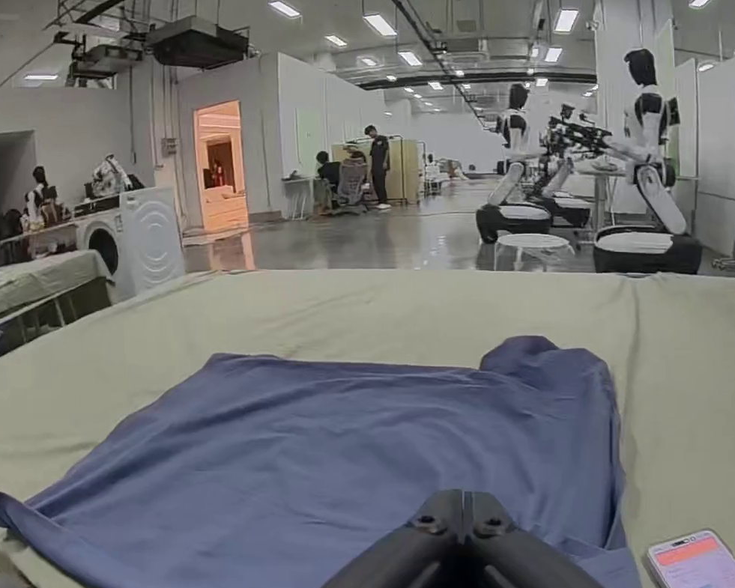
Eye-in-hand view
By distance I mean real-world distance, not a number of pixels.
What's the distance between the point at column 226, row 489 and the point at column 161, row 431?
0.16 m

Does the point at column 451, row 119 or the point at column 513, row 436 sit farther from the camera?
the point at column 451, row 119

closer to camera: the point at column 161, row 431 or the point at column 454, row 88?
the point at column 161, row 431

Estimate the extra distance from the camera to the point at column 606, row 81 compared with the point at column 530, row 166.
0.87 m

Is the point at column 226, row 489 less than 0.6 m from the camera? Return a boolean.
true

